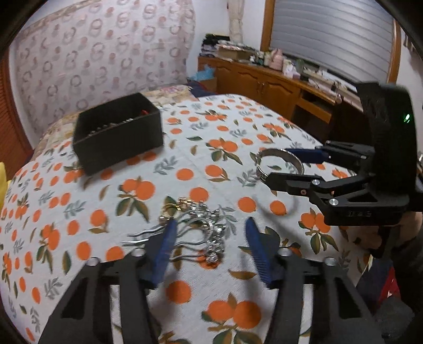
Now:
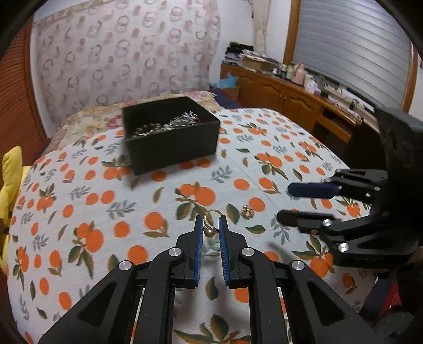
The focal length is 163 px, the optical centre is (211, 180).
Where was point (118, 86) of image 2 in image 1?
[96, 90]
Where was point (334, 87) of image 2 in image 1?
[314, 70]
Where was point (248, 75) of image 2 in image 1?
[224, 65]
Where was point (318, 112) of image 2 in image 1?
[297, 95]
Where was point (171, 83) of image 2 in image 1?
[149, 80]
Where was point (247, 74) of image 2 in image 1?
[224, 64]
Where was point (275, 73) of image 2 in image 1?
[252, 61]
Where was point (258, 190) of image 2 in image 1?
[203, 179]
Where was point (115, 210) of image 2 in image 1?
[69, 210]
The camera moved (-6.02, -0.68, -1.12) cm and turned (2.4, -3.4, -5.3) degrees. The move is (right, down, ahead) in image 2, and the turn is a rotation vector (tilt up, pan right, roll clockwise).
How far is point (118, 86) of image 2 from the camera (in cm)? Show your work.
Same point in image 1: (96, 90)
Lens distortion: too large to triangulate
Depth: about 145.5 cm
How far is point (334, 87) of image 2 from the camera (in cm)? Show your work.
Same point in image 1: (314, 70)
Lens distortion: too large to triangulate
Depth: about 113.2 cm
